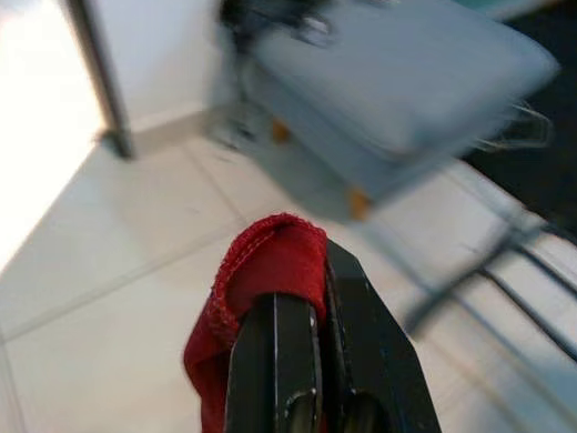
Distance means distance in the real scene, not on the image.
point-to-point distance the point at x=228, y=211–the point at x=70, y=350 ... 46.8 cm.
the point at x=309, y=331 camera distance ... 7.2 cm.
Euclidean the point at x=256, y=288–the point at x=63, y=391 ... 94.4 cm.
